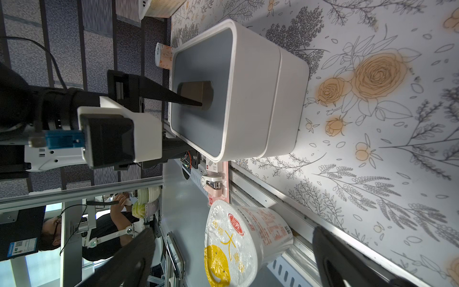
Left or right: where is the grey lid at (199, 62) relative to the jaws? In this image, the grey lid at (199, 62) sits on the gripper's left.
Quick one: depth of the grey lid at (199, 62)? (Unit: centimeters) The image puts the grey lid at (199, 62) at a depth of 18.9 centimeters.
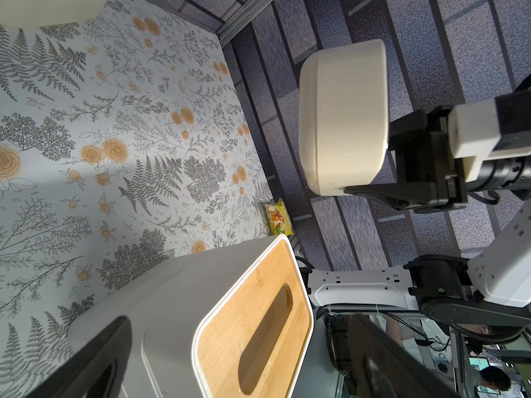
Left or right: where is the cream container at (343, 117) relative to the jaws? In this image, the cream container at (343, 117) sits on the gripper's right.
Quick one: depth of the light wood slotted lid at (254, 327)? (Unit: centimeters) The image puts the light wood slotted lid at (254, 327) at a depth of 19.6 centimeters.
